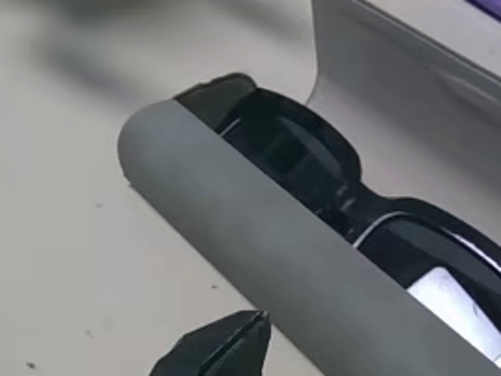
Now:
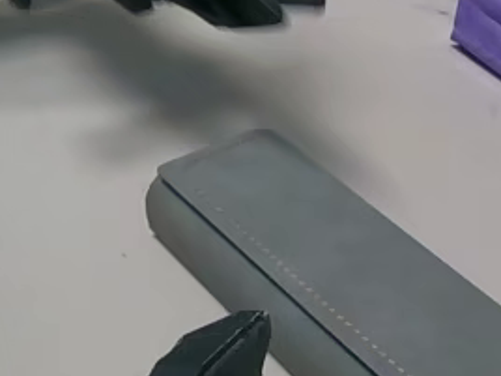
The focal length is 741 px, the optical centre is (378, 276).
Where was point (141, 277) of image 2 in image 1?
[114, 227]
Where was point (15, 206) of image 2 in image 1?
out of view
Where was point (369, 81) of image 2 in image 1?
hidden
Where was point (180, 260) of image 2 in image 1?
[155, 209]
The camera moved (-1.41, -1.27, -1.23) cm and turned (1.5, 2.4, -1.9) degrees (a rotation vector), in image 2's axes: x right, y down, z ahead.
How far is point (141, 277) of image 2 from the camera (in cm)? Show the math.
In image 1: (114, 227)
Lens distortion: small
Without the rotation = (114, 227) rotated by (-1.5, -2.4, 1.9) degrees = (80, 236)
Parallax in x = 80 − 141 = -61 px
Pixels from centre = 80 − 378 = -298 px
Depth = (focal length × move right − pixels from centre × move ahead) / parallax = (741 × (-1.41) − (-298) × (-1.23)) / (-61) = (-1044.81 − 366.54) / (-61) = -1411.35 / (-61) = 23.1 cm
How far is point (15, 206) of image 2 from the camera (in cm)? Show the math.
In image 1: out of view, so can't triangulate
Depth by eye ≈ 25.2 cm
